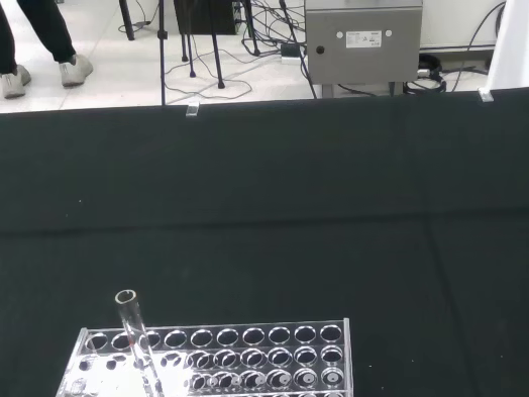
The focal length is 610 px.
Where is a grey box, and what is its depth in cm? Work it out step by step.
Location: (362, 40)
Edges: (307, 41), (419, 41)
Size in the image = 419 - 307 = 112 px
Actual size ≈ 41.1 cm
Depth = focal length * actual size / size in the image = 610 * 41.1 / 112 = 223.8 cm
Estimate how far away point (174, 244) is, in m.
0.778
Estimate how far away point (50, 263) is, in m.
0.759
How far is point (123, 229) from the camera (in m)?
0.804
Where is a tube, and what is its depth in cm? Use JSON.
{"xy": [133, 334], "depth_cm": 52.1}
